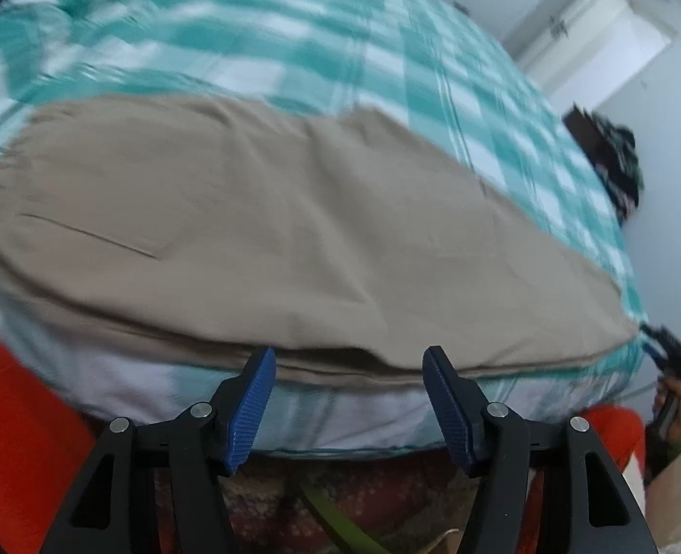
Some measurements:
Is the surface at 106,261 farther from the camera than the surface at 540,237, or is it the other way around? -> The surface at 540,237.
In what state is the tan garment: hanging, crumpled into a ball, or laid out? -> The tan garment is laid out lengthwise on the checked surface.
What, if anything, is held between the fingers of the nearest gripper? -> Nothing
Can you tell how far the spot at 350,500 is from the camera, in m? -> 0.546 m.
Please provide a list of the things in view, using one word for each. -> Pants, bedcover, gripper, wall
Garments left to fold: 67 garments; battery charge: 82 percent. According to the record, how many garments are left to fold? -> 67 garments
